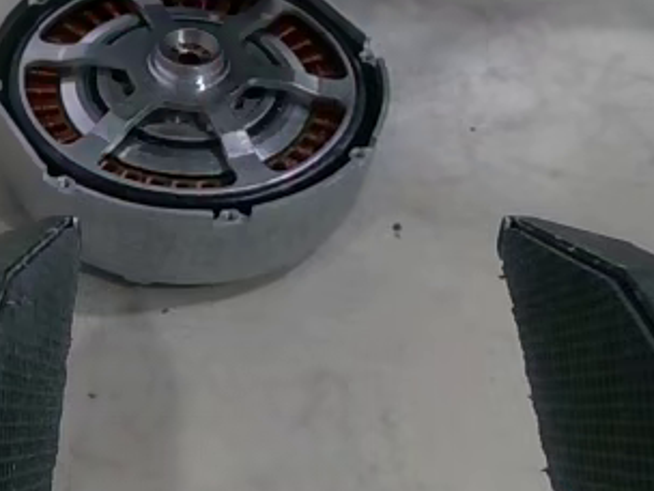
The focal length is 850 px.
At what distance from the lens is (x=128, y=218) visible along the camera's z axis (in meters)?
0.164

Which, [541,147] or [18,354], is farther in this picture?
[541,147]

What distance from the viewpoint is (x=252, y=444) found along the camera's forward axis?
17.2cm

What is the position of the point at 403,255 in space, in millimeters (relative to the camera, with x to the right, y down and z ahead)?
(18, 2, 209)

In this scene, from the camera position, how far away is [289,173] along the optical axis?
0.570ft

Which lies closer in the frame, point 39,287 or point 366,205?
point 39,287

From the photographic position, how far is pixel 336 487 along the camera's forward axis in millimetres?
170

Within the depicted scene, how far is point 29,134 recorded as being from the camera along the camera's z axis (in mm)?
168

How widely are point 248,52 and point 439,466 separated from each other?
9.8 centimetres

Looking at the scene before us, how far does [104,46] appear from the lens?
18.4 centimetres

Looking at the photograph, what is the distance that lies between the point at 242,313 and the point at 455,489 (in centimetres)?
5.6

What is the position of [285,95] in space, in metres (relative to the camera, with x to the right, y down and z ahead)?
(-0.010, -0.034, 0.190)

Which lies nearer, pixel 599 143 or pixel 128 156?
pixel 128 156

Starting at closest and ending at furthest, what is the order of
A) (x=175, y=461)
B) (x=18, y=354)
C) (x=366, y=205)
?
(x=18, y=354) → (x=175, y=461) → (x=366, y=205)

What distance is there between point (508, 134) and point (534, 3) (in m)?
0.070

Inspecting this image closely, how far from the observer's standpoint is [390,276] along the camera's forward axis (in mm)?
204

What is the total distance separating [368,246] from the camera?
0.684 ft

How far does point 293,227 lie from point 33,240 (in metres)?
0.094

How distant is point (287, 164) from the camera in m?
0.177

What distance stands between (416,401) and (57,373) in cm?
10.6

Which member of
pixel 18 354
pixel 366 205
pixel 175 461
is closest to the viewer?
pixel 18 354

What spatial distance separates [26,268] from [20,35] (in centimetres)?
11.8

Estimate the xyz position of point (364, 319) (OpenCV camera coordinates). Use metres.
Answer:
(0.008, 0.016, 0.195)
